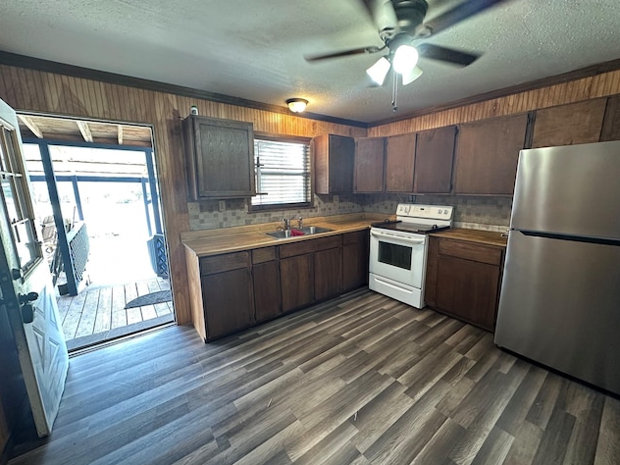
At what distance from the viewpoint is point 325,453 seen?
4.71ft

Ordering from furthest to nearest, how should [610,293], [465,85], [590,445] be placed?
[465,85], [610,293], [590,445]

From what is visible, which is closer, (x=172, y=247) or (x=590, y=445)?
(x=590, y=445)

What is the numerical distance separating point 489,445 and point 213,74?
130 inches

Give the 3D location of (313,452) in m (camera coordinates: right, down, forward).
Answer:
(0.02, 1.24, 1.44)

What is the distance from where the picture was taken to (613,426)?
156 centimetres

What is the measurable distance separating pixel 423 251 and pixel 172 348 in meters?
2.77

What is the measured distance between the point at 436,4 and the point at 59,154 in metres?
7.06

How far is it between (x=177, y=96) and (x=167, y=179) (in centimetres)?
82

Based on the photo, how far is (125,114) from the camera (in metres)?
2.30

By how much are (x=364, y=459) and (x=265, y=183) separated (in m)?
2.86

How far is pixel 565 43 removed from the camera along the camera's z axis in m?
1.78

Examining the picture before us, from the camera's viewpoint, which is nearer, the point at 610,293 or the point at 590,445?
the point at 590,445

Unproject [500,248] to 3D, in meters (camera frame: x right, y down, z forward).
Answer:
(1.76, 0.15, 2.35)

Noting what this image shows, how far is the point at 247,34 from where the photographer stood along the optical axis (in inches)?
65.0

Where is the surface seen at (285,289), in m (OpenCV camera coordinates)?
(-0.27, 0.65, 2.89)

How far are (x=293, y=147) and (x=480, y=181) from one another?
2.29 metres

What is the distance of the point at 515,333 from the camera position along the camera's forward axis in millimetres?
2167

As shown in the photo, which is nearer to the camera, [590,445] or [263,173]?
[590,445]

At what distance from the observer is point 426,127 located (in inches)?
134

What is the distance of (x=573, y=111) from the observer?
81.3 inches

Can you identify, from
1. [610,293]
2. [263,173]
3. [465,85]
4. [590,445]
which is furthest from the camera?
[263,173]

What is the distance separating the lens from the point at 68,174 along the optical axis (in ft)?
19.4
